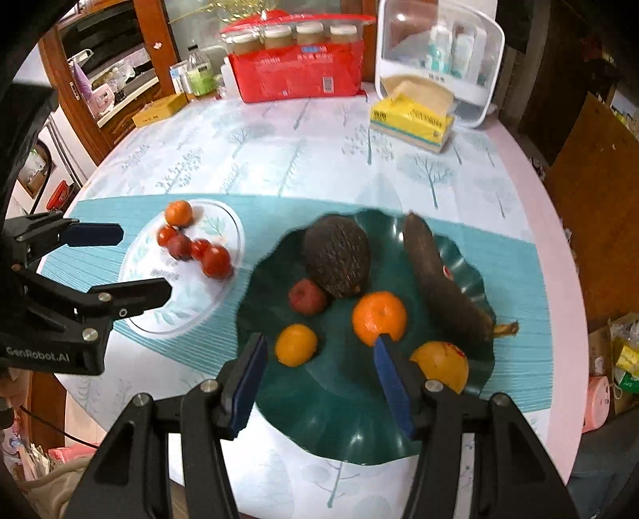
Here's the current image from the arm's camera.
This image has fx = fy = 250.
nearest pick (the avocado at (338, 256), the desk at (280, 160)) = avocado
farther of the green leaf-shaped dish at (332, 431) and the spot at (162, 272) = spot at (162, 272)
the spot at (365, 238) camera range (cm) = 20.5
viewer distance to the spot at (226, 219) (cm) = 29.4
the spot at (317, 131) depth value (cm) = 38.0
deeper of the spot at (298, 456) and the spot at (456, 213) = spot at (456, 213)
